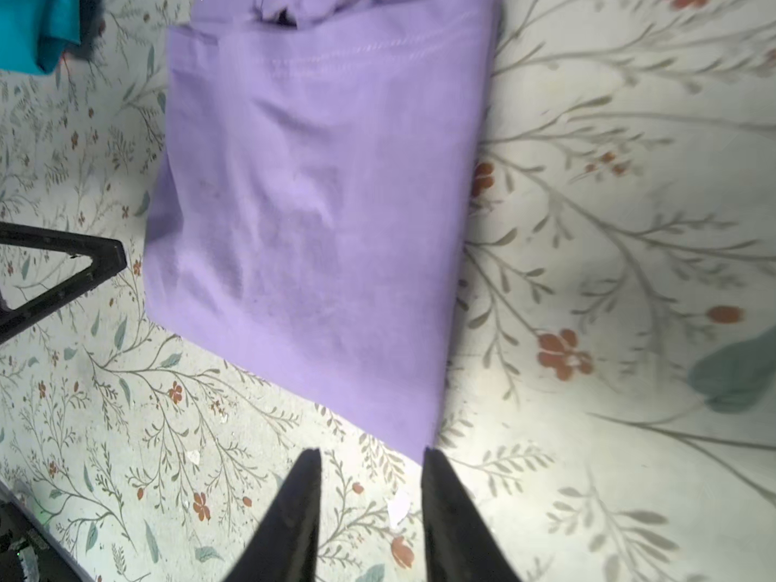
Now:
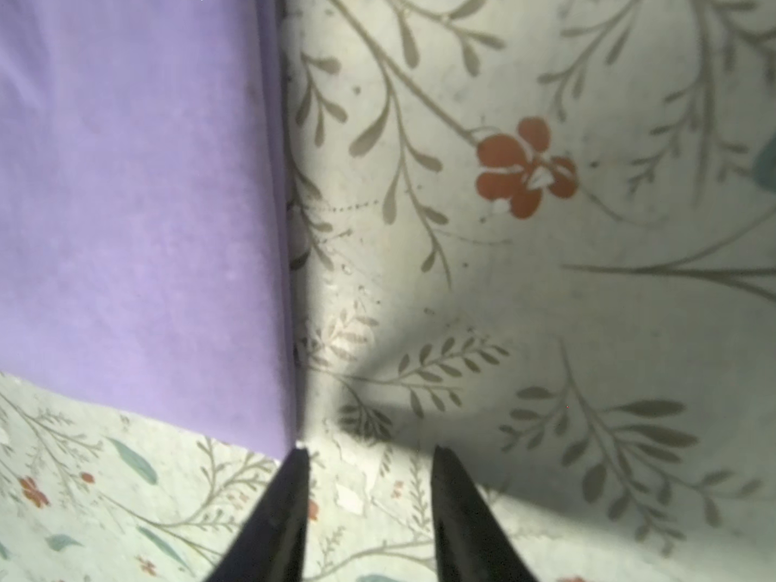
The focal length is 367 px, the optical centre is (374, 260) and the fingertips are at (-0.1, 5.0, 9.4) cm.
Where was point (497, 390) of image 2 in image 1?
[546, 486]
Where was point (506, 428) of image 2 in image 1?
[551, 515]
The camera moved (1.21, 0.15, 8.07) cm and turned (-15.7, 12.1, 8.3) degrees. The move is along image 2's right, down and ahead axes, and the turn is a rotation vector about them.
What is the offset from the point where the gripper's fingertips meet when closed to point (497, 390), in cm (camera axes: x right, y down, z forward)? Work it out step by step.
Match in image 1: (546, 486)
Lens distortion: small, but non-square pixels can throw off triangulation
Depth by eye ≈ 8.8 cm
Right of the camera ≈ 3.0 cm
Down from the camera ≈ 2.9 cm
Offset = (right, down, depth) − fingertips = (3.0, 2.9, 8.8) − (-0.1, 5.0, 9.4) = (3.1, -2.1, -0.6) cm
Between the fingers? no
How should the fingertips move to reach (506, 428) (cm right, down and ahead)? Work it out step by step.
Match in image 1: (551, 515)
Lens distortion: small, but non-square pixels can throw off triangulation
Depth by eye ≈ 9.0 cm
Right of the camera ≈ 3.2 cm
Down from the camera ≈ 3.9 cm
Offset = (right, down, depth) − fingertips = (3.2, 3.9, 9.0) − (-0.1, 5.0, 9.4) = (3.3, -1.1, -0.4) cm
Between the fingers? maybe
